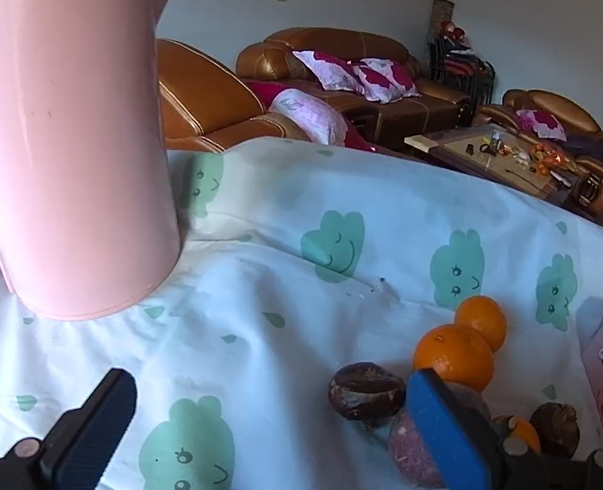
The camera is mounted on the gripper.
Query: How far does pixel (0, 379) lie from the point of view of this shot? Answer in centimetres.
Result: 14.4 cm
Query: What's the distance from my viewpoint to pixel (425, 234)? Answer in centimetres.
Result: 25.5 cm
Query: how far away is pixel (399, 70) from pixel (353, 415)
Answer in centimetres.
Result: 318.7 cm
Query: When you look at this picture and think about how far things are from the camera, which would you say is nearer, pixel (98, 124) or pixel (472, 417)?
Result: Pixel (472, 417)
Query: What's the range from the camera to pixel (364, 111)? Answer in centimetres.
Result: 205.1 cm
